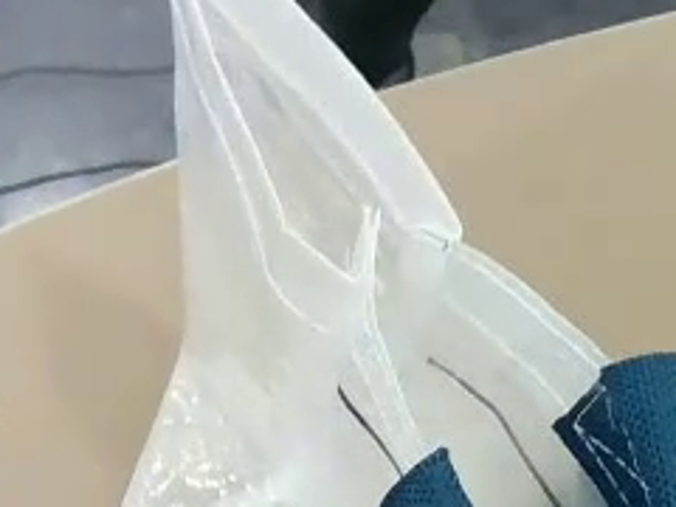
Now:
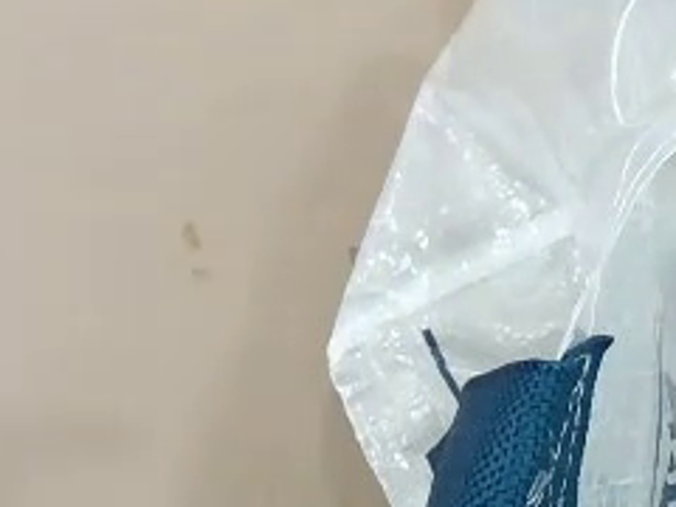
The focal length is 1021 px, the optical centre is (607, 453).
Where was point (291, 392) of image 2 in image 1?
out of view
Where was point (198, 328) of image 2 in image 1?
out of view
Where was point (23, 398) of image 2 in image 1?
out of view
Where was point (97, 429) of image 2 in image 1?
out of view
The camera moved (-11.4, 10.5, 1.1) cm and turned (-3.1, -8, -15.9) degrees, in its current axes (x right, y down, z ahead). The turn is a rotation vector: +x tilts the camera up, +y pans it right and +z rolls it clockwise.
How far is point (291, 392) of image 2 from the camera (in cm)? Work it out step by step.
Same point in image 1: out of view, so can't triangulate
Depth ~ 33.4 cm
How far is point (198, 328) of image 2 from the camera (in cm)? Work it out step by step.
Same point in image 1: out of view, so can't triangulate
Depth ~ 32.5 cm
